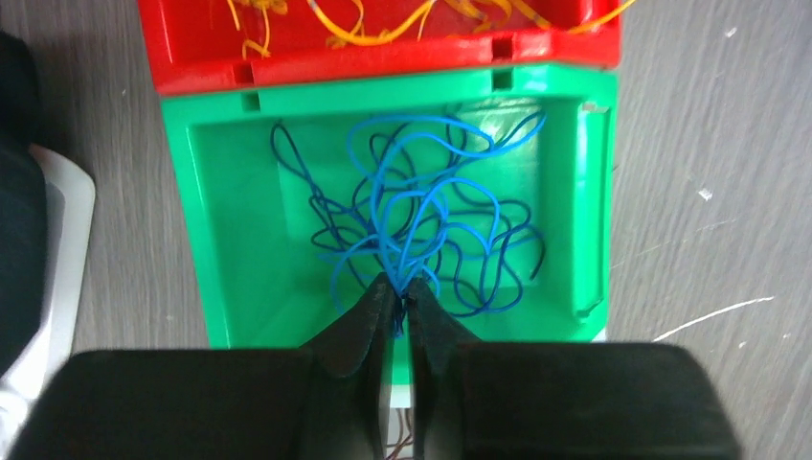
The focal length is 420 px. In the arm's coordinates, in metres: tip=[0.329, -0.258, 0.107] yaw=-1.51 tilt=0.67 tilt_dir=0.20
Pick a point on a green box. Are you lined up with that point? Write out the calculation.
Green box: at (263, 275)
Spot straight below the gripper: (417, 235)
Offset right in the picture ≈ -0.074 m
Offset up in the picture ≈ -0.015 m
Picture right, in the arm's axes = (cos(yaw), sin(yaw)) = (cos(-1.51), sin(-1.51)) = (0.061, -0.998)
Picture up, in the arm's axes = (-sin(yaw), cos(yaw)) = (0.998, 0.061)
Move = offset right × picture right + offset up × picture up = -0.074 × (0.061, -0.998) + (-0.015) × (0.998, 0.061) = (-0.019, 0.073) m
New position = tip + move = (0.329, -0.258) + (-0.019, 0.073) = (0.310, -0.185) m
Distance to move = √((-0.019)² + 0.073²) = 0.075 m
Lined up (within 0.02 m)? 0.075 ≥ 0.02, so no
